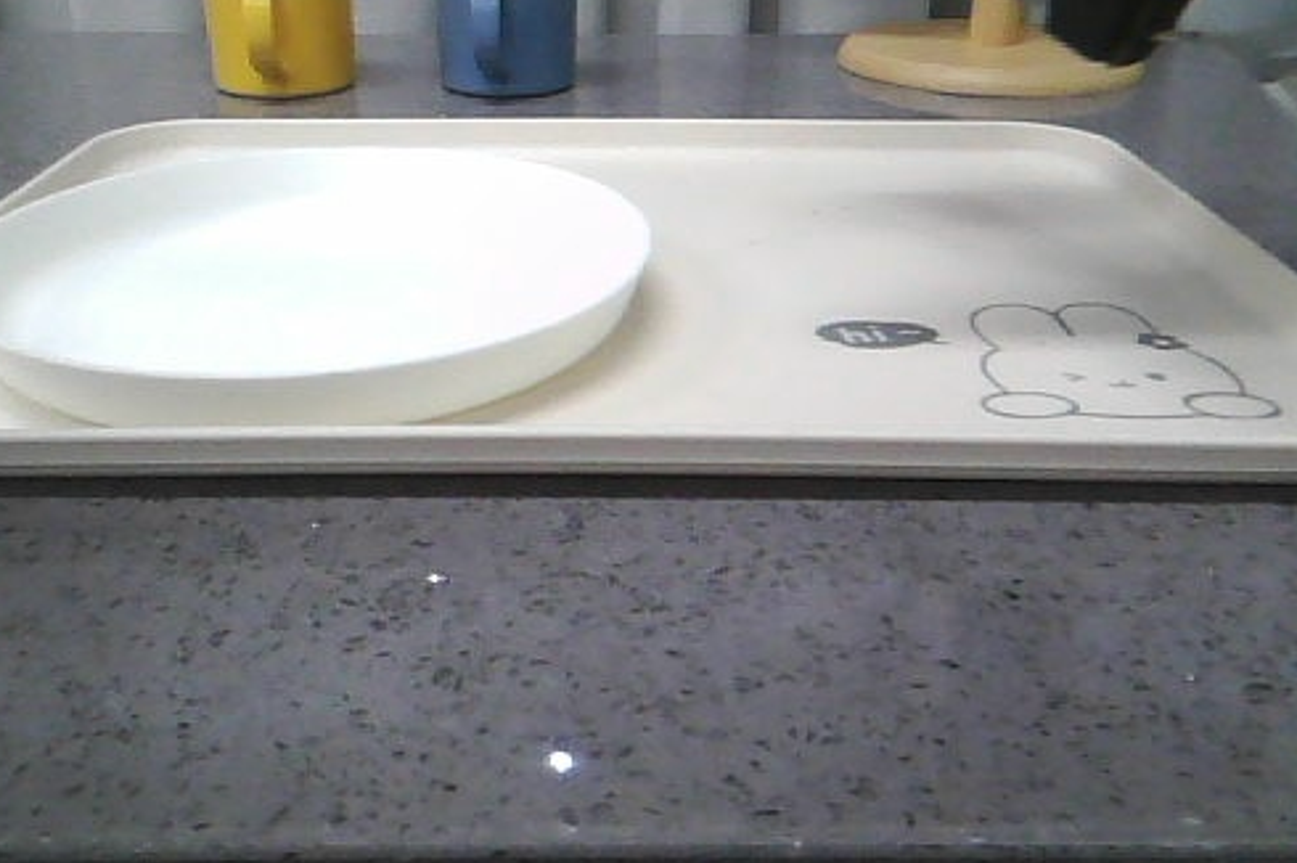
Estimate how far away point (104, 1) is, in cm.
76.8
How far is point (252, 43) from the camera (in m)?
0.578
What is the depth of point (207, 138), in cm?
50.7
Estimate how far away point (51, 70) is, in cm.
85.1
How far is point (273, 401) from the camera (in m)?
0.272
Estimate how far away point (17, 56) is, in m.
0.847
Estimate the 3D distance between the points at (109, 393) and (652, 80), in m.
0.615
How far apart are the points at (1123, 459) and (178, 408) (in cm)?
19.6
